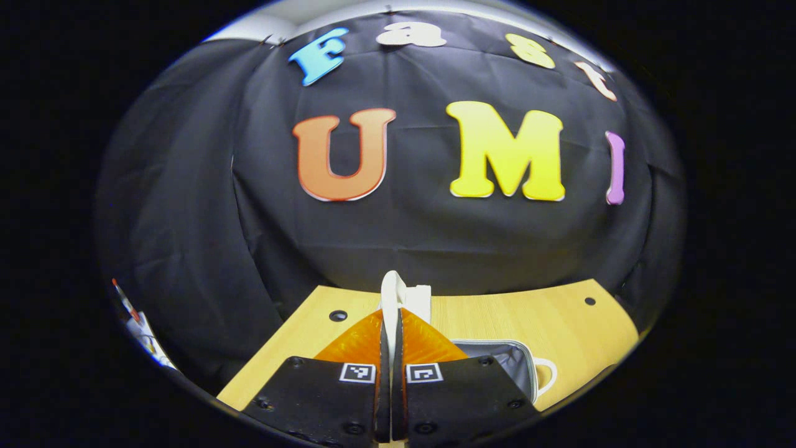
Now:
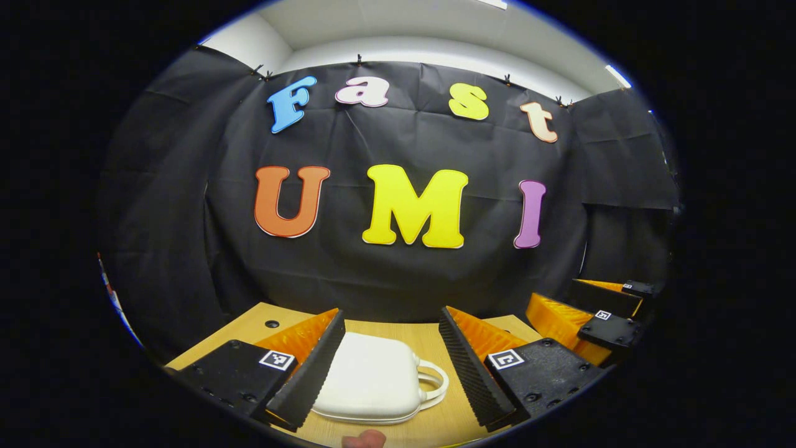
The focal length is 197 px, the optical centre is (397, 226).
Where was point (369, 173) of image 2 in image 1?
[449, 110]
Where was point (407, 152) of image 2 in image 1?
[489, 90]
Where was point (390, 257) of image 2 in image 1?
[486, 214]
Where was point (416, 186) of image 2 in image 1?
[510, 126]
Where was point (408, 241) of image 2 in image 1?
[507, 192]
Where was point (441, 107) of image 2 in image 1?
[506, 52]
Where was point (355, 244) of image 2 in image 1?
[441, 200]
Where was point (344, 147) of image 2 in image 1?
[407, 86]
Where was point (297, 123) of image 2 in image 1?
[337, 69]
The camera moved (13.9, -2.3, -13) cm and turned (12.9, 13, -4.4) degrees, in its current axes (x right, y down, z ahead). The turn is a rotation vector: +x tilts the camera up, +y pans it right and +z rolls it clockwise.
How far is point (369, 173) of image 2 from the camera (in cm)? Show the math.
In image 1: (449, 110)
Lens distortion: too large to triangulate
Estimated depth ≈ 60.9 cm
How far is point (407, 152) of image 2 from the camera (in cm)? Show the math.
In image 1: (489, 90)
Lens distortion: too large to triangulate
Estimated depth ≈ 61.6 cm
